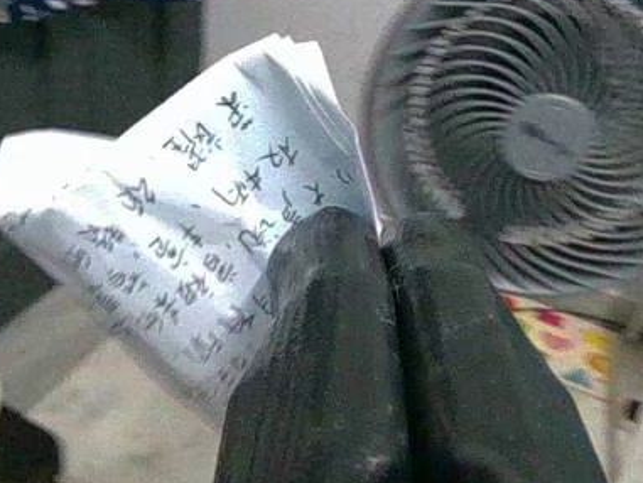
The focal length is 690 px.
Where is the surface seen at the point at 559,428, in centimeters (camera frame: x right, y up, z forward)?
(2.1, -1.6, 6.2)

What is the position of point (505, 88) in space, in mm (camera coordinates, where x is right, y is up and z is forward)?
(128, 106, 472)

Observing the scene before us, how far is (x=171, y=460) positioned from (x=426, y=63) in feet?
2.37

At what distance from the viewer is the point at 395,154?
1.670 ft

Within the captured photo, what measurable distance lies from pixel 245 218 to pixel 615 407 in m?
1.20

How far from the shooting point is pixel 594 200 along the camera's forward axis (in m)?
0.49

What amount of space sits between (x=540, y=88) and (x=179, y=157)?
410 mm

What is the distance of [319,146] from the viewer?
103 mm

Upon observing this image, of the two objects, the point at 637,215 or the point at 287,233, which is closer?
the point at 287,233

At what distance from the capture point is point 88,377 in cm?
108.1

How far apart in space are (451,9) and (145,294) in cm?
40.7

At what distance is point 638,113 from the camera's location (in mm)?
461

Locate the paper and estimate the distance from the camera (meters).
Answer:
[198, 235], 0.104 meters

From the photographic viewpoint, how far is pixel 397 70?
48.2 cm

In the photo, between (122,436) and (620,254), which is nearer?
(620,254)

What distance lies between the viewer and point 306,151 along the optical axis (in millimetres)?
103

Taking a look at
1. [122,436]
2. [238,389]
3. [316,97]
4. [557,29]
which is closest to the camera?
[238,389]

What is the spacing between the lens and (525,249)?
1.688 ft
